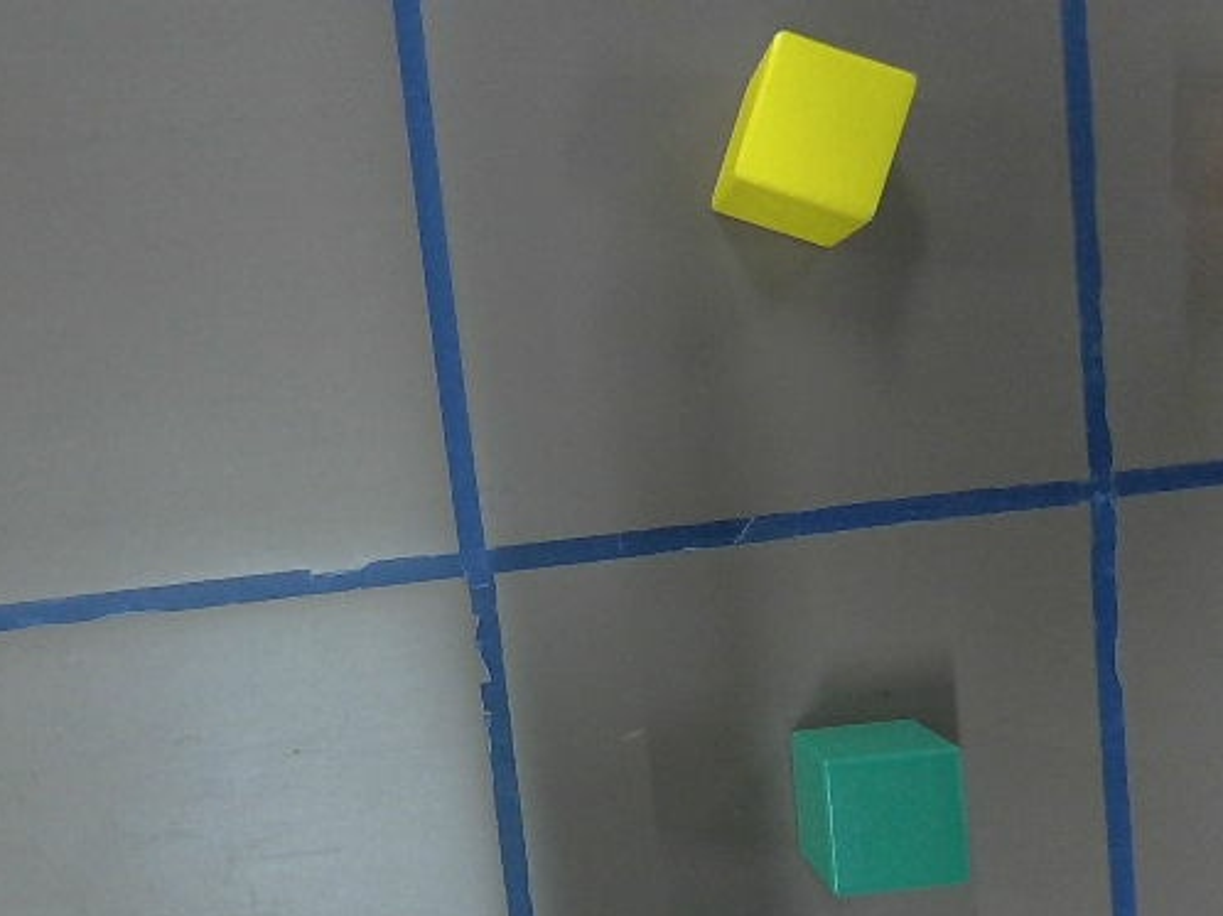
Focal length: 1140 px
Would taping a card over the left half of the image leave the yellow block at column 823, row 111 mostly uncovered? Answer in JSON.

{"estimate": "yes"}

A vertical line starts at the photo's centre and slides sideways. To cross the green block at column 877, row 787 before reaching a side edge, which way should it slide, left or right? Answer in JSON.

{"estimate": "right"}

